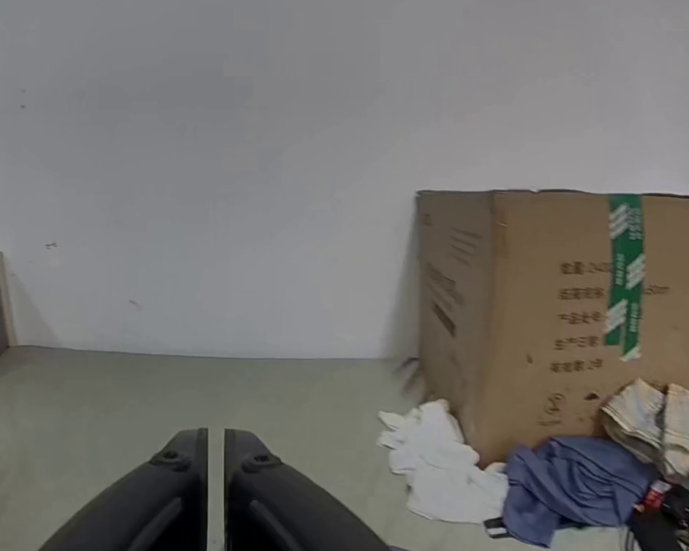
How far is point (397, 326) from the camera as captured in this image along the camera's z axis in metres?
1.298

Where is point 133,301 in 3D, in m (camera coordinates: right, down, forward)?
(-0.700, 0.092, 1.263)

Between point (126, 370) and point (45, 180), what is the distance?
2.484 feet

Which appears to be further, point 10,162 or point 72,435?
point 10,162

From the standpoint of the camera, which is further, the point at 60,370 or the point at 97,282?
the point at 97,282

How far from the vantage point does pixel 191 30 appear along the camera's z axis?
1109 mm

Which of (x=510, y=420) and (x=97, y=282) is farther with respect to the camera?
(x=97, y=282)

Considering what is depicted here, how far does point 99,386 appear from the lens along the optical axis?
0.988m

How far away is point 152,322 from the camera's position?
4.190 feet

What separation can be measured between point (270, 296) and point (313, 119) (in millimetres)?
553

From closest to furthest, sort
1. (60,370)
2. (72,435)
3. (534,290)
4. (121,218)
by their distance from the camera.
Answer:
(534,290) < (72,435) < (60,370) < (121,218)

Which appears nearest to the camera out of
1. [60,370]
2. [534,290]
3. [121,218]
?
[534,290]

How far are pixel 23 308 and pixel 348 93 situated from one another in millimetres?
1422

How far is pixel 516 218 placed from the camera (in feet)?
2.052

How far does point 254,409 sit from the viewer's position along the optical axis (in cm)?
94.2

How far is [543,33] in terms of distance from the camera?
1138 mm

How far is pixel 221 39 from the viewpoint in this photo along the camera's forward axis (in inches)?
44.14

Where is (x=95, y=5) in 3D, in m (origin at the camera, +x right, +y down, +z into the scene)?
(-0.803, -0.974, 1.067)

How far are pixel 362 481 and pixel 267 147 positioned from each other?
3.064 ft

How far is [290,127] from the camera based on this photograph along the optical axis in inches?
46.50

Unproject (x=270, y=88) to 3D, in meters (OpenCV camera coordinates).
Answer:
(-0.196, -0.561, 1.157)

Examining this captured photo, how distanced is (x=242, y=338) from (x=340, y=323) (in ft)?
1.036

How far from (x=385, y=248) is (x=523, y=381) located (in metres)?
0.661
